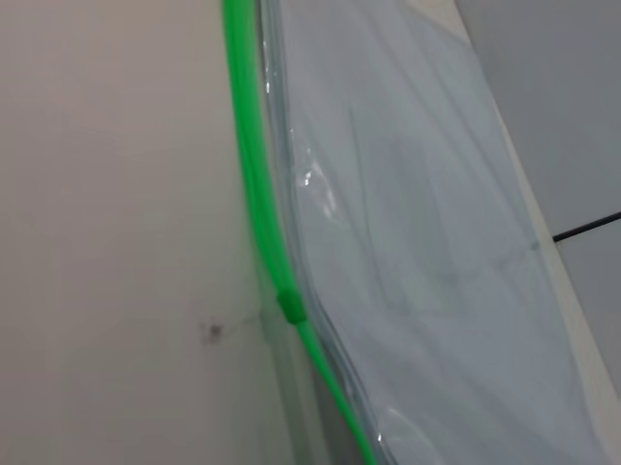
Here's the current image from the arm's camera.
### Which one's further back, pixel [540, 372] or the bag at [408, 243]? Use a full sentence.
Comparing the bag at [408, 243] and pixel [540, 372], the more distant object is pixel [540, 372].

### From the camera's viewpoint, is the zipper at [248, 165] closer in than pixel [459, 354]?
Yes

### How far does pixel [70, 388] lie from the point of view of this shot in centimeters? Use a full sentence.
The camera is separated from pixel [70, 388] by 13.7 cm.

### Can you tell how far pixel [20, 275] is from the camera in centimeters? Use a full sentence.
Seen from the camera, pixel [20, 275] lies at a depth of 13.8 cm.

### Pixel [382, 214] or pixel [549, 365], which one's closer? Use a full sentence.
Measured from the camera, the closer of pixel [549, 365] and pixel [382, 214] is pixel [382, 214].

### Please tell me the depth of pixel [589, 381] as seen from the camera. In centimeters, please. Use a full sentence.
In this image, the depth of pixel [589, 381] is roughly 34.8 cm.

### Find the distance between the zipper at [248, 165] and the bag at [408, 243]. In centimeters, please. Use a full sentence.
The estimated distance from the bag at [408, 243] to the zipper at [248, 165] is 8.9 cm.

